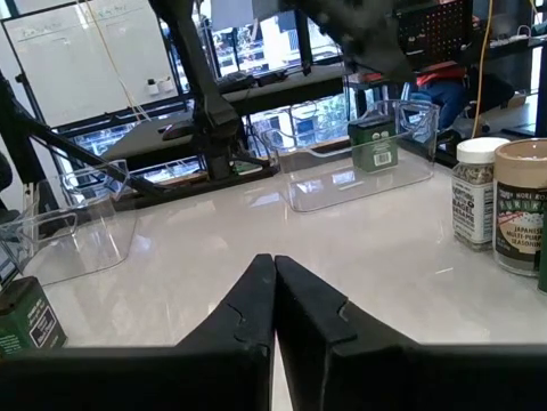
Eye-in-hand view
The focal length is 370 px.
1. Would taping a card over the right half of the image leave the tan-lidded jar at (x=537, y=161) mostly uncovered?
no
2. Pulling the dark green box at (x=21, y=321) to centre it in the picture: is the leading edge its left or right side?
right
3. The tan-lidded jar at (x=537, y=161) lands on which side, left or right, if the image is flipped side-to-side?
left
